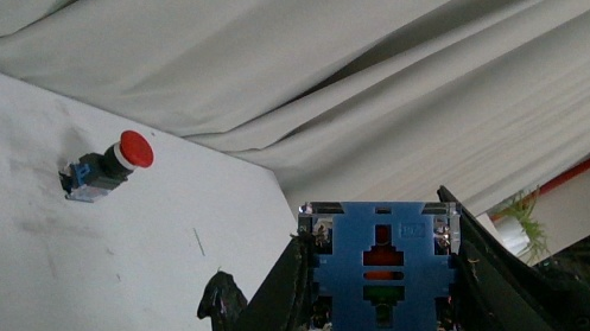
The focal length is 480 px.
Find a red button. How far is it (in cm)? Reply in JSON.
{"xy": [107, 165], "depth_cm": 41.4}
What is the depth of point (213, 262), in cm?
59.1
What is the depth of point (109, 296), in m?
0.40
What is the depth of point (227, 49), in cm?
50.8
